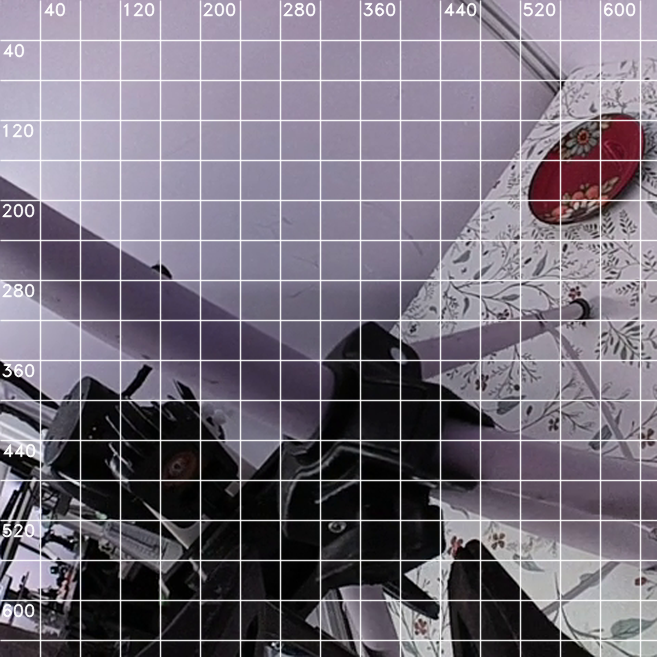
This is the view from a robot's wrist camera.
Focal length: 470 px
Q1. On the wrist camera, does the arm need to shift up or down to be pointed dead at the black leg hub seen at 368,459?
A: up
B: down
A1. A

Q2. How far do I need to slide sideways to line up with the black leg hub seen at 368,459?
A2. right 0.3 centimetres

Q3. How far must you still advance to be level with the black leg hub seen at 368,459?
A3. 1.0 centimetres

